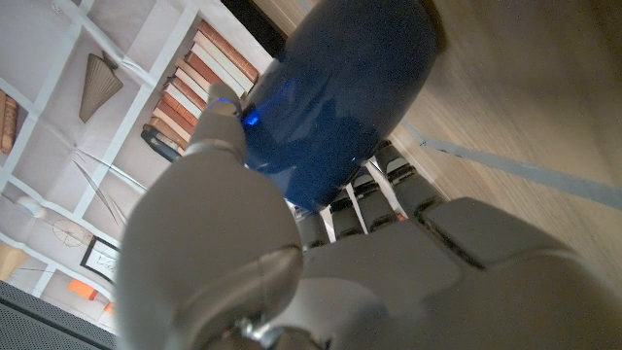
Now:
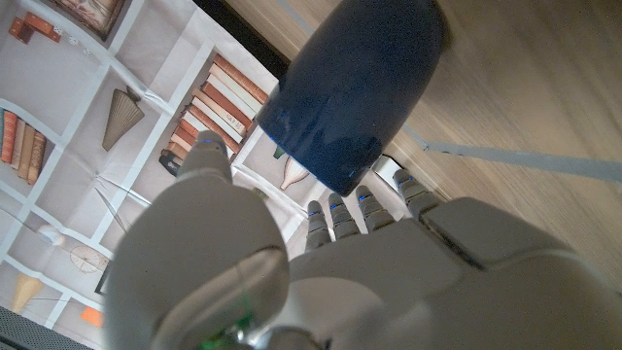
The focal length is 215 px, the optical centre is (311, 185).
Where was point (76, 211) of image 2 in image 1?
[55, 184]
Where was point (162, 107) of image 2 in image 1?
[142, 77]
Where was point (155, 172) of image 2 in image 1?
[137, 148]
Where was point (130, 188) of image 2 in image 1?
[112, 163]
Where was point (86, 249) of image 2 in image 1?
[68, 223]
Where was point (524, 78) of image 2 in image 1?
[544, 77]
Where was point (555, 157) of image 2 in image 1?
[568, 176]
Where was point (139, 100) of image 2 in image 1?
[116, 68]
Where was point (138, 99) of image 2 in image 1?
[115, 67]
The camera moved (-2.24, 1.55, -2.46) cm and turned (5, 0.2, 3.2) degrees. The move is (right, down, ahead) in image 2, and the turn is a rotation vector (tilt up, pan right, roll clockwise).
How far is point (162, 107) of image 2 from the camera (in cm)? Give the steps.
Match in image 1: (142, 77)
Lens distortion: small, but non-square pixels can throw off triangulation
Depth ~ 44.5 cm
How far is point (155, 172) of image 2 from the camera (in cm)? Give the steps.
Match in image 1: (137, 148)
Lens distortion: small
Without the rotation = (137, 148) rotated by (-5, -0.2, -3.2) degrees = (136, 177)
Disparity in x = 136 - 155 = -19 px
Pixels from centre = 136 - 311 = -175 px
Depth = (focal length * move right - pixels from centre * move ahead) / disparity = (215 * (-2.24) - (-175) * (-2.46)) / (-19) = (-481.6 - 430.5) / (-19) = -912.1 / (-19) = 48.0 cm
